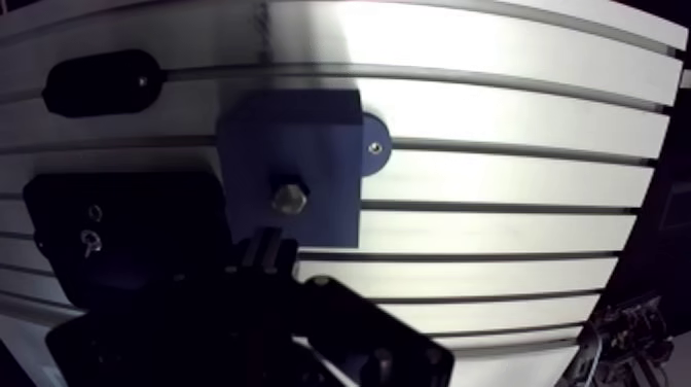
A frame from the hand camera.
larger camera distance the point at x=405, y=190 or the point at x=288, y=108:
The point at x=405, y=190
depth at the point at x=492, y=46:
9 in
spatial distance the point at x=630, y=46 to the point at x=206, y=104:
12 in
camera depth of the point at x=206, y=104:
10 in
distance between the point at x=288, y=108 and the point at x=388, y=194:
4 in
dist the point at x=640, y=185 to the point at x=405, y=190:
9 in
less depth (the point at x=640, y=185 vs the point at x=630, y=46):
The point at x=630, y=46
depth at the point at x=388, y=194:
11 in
